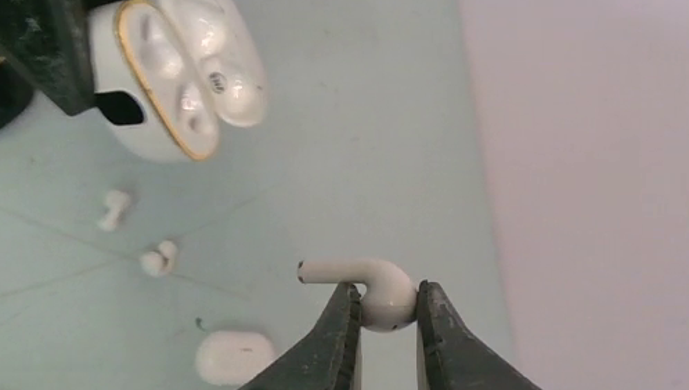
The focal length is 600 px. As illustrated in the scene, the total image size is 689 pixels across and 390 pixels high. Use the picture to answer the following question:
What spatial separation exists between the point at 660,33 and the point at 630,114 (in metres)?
0.089

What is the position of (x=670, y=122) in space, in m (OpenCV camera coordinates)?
(0.353, -0.079, 0.620)

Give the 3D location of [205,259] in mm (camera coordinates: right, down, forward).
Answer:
(-105, 49, 462)

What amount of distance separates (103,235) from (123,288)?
38mm

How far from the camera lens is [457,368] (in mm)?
86

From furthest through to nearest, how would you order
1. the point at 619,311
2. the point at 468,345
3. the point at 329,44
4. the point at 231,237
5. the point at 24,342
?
1. the point at 619,311
2. the point at 329,44
3. the point at 231,237
4. the point at 24,342
5. the point at 468,345

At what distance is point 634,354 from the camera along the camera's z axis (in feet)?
2.285

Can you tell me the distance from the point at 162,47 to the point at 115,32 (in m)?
0.014

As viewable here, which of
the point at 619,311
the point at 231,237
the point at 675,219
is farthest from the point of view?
the point at 619,311

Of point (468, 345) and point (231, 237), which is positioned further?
point (231, 237)

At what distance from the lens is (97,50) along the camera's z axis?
0.578ft

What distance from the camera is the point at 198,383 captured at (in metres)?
0.447

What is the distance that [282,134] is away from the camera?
52.6 centimetres

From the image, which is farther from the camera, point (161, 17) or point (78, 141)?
point (78, 141)

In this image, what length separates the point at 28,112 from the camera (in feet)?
1.239

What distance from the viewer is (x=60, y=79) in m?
0.179

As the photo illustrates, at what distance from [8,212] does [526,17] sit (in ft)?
1.903

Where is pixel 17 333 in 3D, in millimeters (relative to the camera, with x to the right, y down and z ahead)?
(-193, 83, 364)

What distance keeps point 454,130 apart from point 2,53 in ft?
1.965

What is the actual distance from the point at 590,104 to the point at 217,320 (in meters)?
0.480

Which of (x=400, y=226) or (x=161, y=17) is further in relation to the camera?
(x=400, y=226)

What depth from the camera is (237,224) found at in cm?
48.5

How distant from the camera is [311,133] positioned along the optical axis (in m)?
0.553
